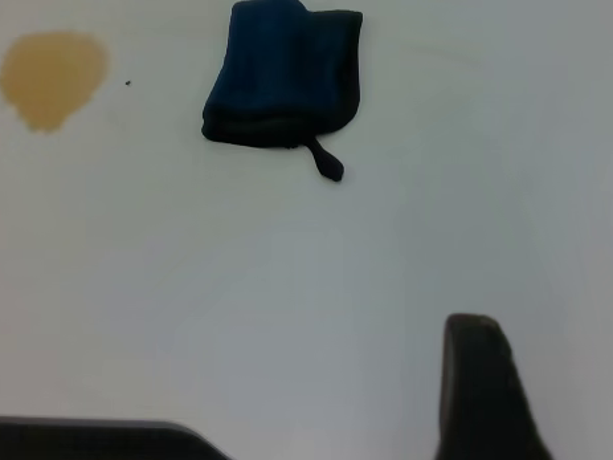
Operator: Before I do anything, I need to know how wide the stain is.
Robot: 80mm
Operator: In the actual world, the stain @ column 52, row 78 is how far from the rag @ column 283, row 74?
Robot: 178mm
